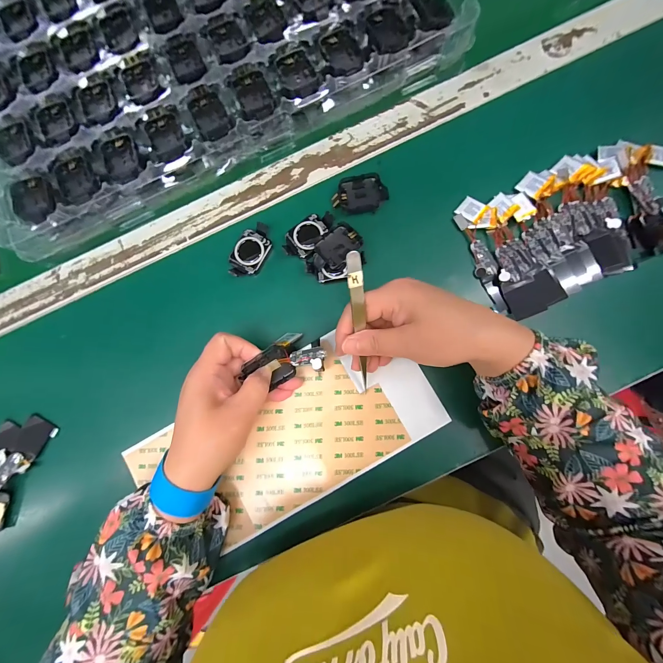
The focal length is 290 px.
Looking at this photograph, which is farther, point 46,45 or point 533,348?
point 46,45

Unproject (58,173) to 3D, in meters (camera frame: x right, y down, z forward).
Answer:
(-0.259, -0.150, 0.278)

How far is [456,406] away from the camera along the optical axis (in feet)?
0.858

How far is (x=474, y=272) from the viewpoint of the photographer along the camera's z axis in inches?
10.83

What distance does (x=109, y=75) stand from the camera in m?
0.286

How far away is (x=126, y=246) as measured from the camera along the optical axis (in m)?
0.298

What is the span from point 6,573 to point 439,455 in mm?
459

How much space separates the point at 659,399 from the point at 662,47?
49.7cm

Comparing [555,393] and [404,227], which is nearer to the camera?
[555,393]

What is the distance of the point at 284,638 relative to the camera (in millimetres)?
160

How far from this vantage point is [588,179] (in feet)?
0.889

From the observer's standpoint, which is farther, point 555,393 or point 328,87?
point 328,87

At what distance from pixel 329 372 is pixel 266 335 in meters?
0.075

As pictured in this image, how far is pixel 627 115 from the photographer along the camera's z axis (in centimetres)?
29.8

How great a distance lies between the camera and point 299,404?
27.3 centimetres

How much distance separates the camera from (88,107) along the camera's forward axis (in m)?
0.285

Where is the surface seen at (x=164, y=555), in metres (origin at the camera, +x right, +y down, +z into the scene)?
(-0.113, 0.151, 0.196)

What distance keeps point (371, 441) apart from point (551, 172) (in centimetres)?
30.6

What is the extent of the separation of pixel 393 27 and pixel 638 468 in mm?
414

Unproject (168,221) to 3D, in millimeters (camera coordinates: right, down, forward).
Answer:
(-168, -113, 300)

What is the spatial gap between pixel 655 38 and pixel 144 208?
54.8 centimetres
